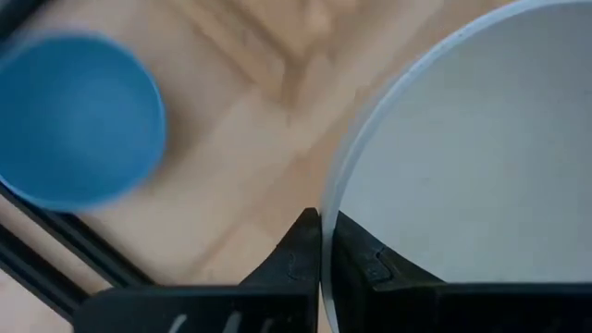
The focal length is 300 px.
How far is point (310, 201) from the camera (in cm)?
33.8
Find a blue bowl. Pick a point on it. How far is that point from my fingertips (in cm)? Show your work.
Where the fingertips would meet: at (326, 221), depth ~ 11.0 cm
Blue bowl: at (83, 121), depth ~ 30.7 cm
Ahead = object depth - fingertip depth = 30.7 - 11.0 = 19.7 cm
Right of the fingertips ~ -23.2 cm
Down from the fingertips ~ -6.8 cm
Distance = sqrt(ahead**2 + right**2 + down**2) = sqrt(19.7**2 + (-23.2)**2 + (-6.8)**2) = 31.2 cm
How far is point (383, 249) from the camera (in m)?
0.071
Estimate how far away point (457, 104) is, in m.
0.114
